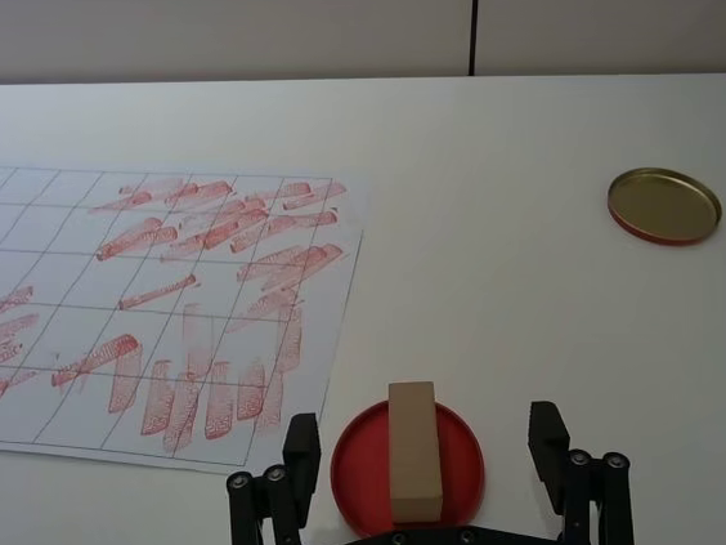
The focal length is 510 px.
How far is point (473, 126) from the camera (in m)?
0.384
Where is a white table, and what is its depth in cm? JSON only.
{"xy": [515, 280], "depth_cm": 29.8}
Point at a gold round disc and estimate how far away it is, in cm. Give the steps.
Location: (666, 206)
Endpoints: (610, 187), (717, 227)
Span in the image = √((717 − 610)² + (227 − 187)²) = 114 px
Actual span ≈ 7.1 cm
Depth = focal length × actual span ÷ span in the image = 510 × 7.1 ÷ 114 = 31.8 cm
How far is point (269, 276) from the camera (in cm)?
30.0
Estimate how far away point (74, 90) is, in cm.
42.7
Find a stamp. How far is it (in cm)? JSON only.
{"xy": [412, 451], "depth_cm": 19.6}
